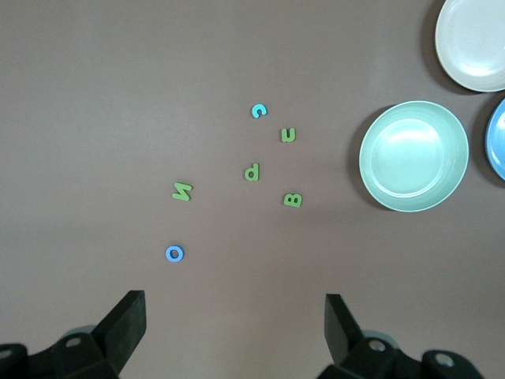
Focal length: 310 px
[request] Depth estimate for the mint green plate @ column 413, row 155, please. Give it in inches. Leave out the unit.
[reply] 22.1
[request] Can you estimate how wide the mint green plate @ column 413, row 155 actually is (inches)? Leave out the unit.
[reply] 7.7
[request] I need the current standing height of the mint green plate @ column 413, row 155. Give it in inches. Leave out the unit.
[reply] 0.8
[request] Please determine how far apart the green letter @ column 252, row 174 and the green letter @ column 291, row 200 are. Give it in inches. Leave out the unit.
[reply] 3.5
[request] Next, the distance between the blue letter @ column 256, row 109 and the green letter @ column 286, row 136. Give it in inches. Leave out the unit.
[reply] 2.9
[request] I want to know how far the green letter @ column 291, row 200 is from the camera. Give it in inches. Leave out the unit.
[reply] 22.7
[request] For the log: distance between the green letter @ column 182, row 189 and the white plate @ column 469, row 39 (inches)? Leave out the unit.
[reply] 22.7
